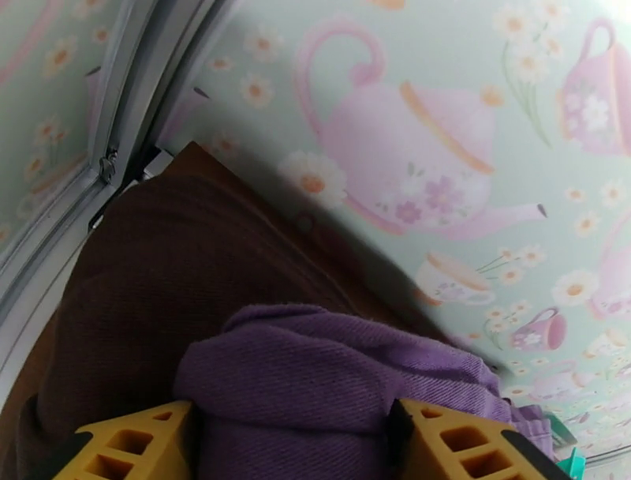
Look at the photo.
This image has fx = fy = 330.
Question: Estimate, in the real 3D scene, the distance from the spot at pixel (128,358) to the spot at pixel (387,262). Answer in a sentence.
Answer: A straight line from the spot at pixel (128,358) to the spot at pixel (387,262) would be 154 mm long.

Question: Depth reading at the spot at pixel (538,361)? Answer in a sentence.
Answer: The spot at pixel (538,361) has a depth from the camera of 224 mm.

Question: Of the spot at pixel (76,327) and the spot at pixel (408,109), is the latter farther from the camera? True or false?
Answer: True

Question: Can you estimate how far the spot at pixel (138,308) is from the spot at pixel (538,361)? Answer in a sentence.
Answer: The Euclidean distance from the spot at pixel (538,361) to the spot at pixel (138,308) measures 304 mm.

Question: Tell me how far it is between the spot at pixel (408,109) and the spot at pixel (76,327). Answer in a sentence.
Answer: In the real scene, the spot at pixel (408,109) and the spot at pixel (76,327) are separated by 141 mm, point to point.

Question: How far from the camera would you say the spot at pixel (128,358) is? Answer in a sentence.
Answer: The spot at pixel (128,358) has a depth from the camera of 80 mm.

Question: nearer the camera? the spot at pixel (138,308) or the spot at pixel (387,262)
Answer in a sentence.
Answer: When the spot at pixel (138,308) and the spot at pixel (387,262) are compared by distance to the camera, the closer is the spot at pixel (138,308).

